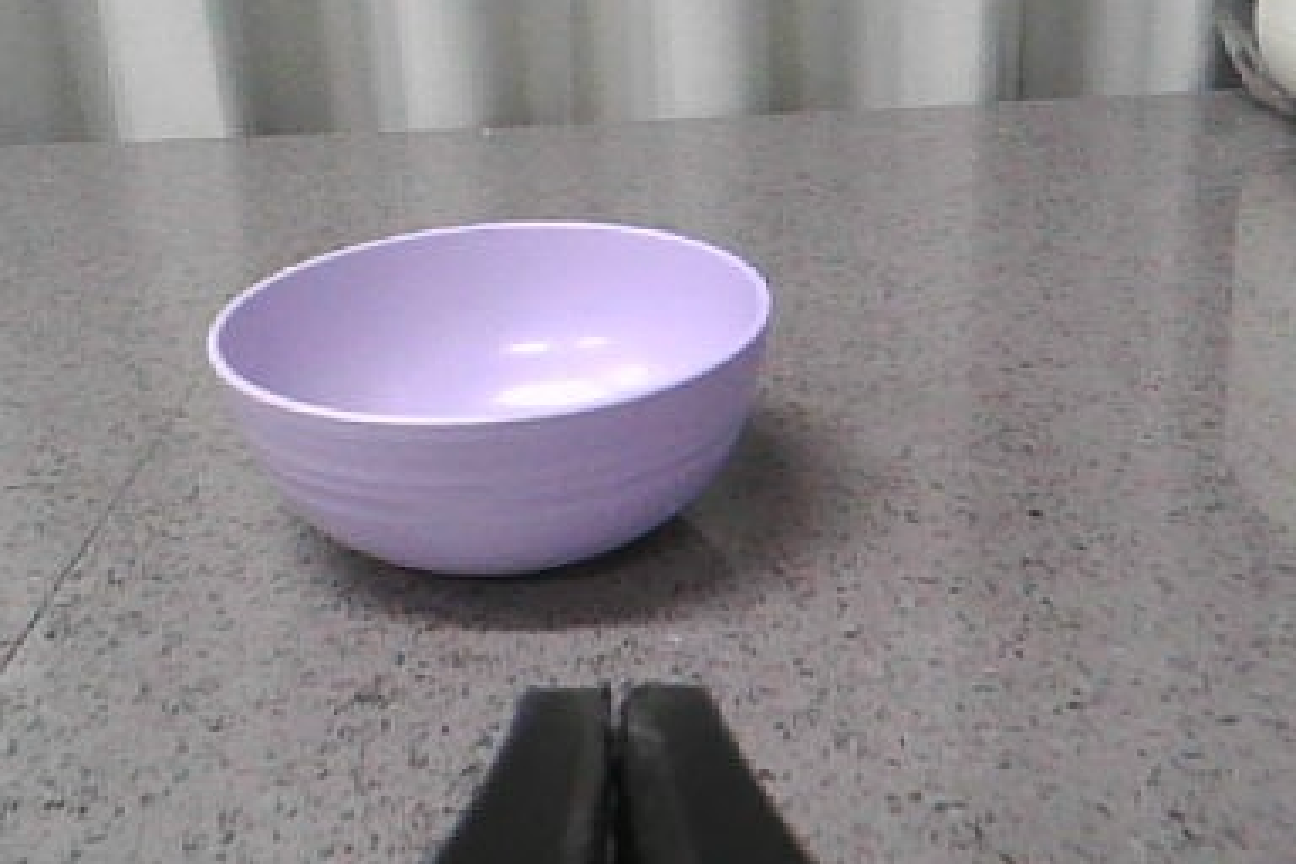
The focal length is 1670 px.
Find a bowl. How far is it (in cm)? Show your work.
Position in the image: (504, 443)
Opposite edges: (231, 399), (750, 399)
Size in the image = 750 - 231 = 519 px
Actual size ≈ 11.3 cm
Distance = focal length × actual size / size in the image = 1670 × 11.3 / 519 = 36.4 cm
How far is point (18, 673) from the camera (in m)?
0.366
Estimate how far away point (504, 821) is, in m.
0.095
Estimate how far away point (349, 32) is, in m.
0.820
